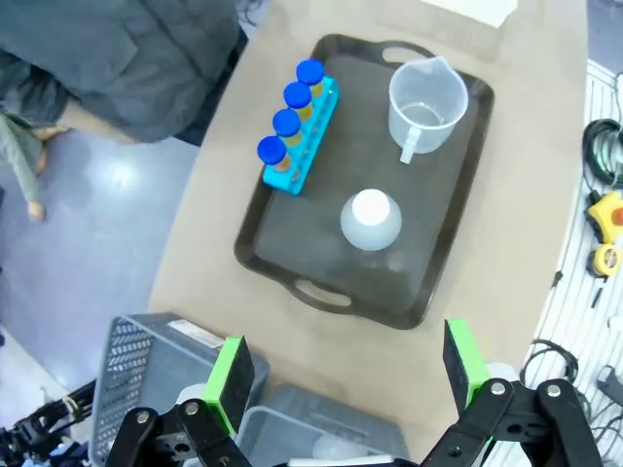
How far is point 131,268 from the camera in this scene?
5.182 ft

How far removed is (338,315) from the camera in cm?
50.3

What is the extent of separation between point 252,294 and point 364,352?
0.618ft

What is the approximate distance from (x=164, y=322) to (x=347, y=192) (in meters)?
0.330

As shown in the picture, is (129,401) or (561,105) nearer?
(561,105)

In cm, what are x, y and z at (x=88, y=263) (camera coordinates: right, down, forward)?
(-121.3, 12.8, 163.4)

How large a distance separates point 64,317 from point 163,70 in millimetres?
1807

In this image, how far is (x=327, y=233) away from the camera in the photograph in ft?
1.667

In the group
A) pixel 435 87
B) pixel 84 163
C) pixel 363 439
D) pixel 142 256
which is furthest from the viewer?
pixel 84 163

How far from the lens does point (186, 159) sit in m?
1.564

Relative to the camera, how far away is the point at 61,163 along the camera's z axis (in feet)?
5.670

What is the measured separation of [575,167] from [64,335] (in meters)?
2.317

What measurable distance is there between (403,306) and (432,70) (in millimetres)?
323

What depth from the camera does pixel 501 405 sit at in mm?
81

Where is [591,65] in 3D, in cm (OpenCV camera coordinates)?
(66.0, -41.2, 57.3)

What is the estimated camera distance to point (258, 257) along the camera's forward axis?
52.1 cm

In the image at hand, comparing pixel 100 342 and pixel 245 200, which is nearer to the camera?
pixel 245 200

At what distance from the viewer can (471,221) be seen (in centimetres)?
48.1

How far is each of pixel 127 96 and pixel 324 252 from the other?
409 mm

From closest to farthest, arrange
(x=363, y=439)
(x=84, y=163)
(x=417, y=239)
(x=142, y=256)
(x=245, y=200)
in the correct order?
(x=363, y=439), (x=417, y=239), (x=245, y=200), (x=142, y=256), (x=84, y=163)

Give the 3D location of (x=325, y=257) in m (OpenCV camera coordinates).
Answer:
(0.018, 0.026, 0.507)

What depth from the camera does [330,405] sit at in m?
0.468

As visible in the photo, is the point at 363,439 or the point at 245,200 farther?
the point at 245,200
